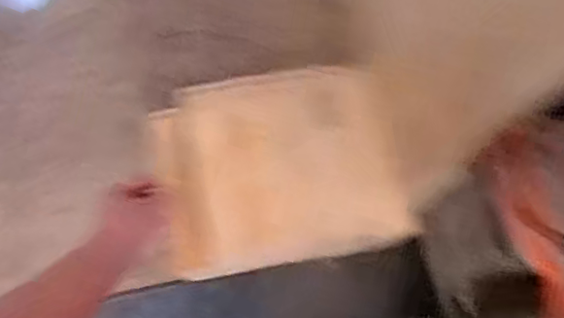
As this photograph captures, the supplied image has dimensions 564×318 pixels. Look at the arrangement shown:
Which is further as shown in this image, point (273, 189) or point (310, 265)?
point (310, 265)

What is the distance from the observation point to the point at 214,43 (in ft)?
2.774

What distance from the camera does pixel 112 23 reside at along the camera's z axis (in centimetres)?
80.9

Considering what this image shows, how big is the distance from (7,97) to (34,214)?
0.176m

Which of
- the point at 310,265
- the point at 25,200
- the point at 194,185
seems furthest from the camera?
the point at 310,265

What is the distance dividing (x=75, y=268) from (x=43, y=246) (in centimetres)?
27.3

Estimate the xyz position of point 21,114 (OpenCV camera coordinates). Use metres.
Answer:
(-0.347, -0.059, 0.816)

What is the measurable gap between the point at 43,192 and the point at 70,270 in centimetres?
30.3

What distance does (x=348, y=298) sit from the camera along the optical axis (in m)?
1.311

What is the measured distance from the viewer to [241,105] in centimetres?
64.8

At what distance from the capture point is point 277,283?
4.280 ft

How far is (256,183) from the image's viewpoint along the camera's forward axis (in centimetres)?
65.1

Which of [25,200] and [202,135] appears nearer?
[202,135]

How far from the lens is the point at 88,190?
768mm

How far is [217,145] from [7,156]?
32.9 centimetres

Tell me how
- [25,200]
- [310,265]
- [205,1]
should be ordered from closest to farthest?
[25,200]
[205,1]
[310,265]

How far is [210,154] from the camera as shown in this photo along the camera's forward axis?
2.097 ft

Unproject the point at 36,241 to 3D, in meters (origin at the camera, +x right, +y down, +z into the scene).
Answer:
(-0.302, 0.102, 0.749)

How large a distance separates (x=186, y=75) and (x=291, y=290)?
632 millimetres

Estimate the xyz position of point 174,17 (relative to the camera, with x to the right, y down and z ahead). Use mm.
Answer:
(-145, -190, 827)

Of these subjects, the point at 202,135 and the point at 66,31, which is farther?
the point at 66,31

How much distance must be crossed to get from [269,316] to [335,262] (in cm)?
18.2

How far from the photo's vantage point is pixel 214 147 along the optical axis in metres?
0.640
